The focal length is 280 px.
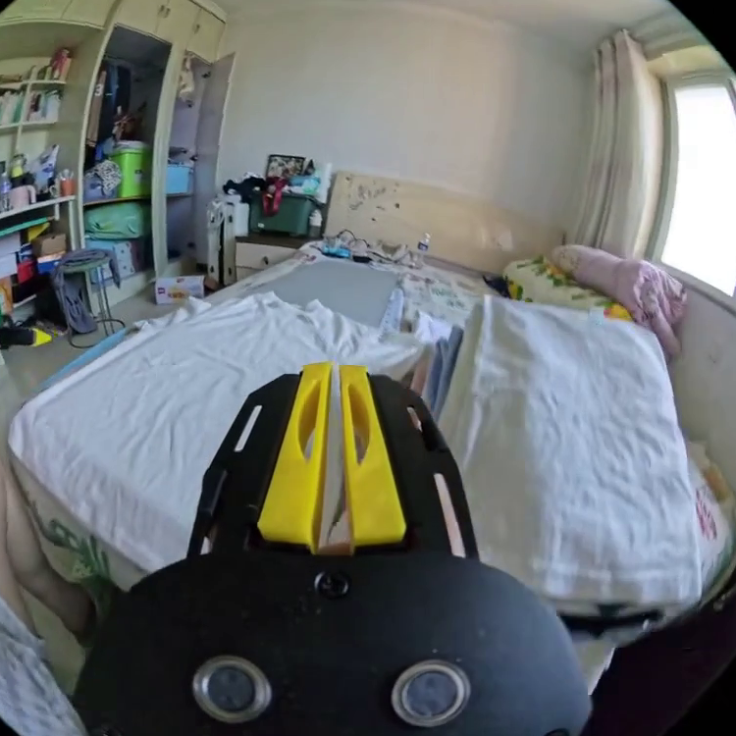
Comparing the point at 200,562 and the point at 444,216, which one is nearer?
the point at 200,562

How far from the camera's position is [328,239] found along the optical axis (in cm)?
205.7

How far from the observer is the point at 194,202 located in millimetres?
2363

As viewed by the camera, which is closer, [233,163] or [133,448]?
[133,448]

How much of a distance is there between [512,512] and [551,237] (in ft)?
9.432

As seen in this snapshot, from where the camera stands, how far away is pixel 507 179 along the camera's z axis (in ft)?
6.560

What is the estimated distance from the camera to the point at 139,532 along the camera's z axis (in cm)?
22.8

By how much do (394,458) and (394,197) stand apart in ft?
8.541

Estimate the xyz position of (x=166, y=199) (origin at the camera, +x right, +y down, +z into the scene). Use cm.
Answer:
(-204.4, -178.3, 210.0)

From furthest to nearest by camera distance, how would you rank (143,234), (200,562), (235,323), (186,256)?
(186,256) → (143,234) → (235,323) → (200,562)

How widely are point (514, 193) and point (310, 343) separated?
8.257 ft

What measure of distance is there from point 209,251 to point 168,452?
2.399 metres

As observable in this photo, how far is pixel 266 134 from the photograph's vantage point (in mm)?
2005

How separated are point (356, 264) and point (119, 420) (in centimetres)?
163.9

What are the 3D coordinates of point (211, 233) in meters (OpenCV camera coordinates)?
(-1.322, -1.179, 1.998)

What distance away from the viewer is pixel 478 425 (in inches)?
9.94

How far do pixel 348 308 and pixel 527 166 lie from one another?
240.5cm

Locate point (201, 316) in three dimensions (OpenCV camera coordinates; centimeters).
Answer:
(-46.3, -14.8, 68.4)

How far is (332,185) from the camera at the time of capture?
7.210 feet

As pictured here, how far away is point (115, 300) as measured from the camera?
1.761 metres

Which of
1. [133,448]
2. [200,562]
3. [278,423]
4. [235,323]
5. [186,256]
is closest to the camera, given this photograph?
[200,562]

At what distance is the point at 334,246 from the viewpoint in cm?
195.1

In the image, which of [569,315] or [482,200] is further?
[482,200]
